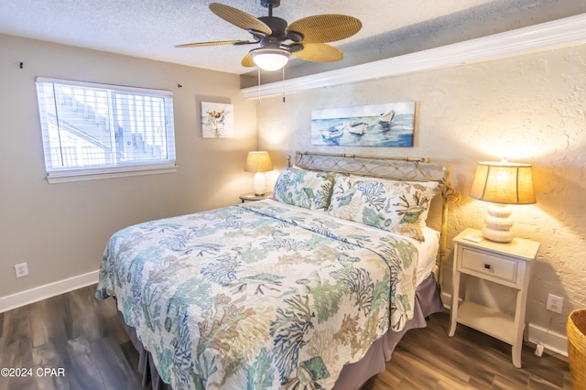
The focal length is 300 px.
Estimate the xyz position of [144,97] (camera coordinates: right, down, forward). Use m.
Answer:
(-1.61, -1.05, 3.23)

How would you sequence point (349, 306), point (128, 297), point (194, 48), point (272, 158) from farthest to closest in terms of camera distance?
point (272, 158), point (194, 48), point (128, 297), point (349, 306)

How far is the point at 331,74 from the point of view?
3.06m

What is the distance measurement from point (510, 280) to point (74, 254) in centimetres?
369

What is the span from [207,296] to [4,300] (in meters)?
2.43

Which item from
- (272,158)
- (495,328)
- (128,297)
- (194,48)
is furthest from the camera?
(272,158)

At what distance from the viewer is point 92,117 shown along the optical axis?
290 cm

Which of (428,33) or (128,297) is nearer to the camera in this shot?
(128,297)

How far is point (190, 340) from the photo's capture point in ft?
4.07

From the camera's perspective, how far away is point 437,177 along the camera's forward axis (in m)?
2.55

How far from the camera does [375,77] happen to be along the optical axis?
2764 mm

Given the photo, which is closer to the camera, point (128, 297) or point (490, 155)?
point (128, 297)

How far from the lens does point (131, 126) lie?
3188 mm

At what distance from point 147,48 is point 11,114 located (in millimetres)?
1243

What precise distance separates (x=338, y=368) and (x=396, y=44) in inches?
103

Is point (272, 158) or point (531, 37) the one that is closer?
point (531, 37)

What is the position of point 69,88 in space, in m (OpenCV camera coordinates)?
(-2.05, -0.98, 2.74)

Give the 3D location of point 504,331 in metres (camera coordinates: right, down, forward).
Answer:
(1.47, 0.95, 2.08)

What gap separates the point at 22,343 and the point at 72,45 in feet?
8.10

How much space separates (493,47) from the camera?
207 centimetres

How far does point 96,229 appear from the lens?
302cm

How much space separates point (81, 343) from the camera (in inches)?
84.7

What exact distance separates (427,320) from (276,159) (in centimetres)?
254
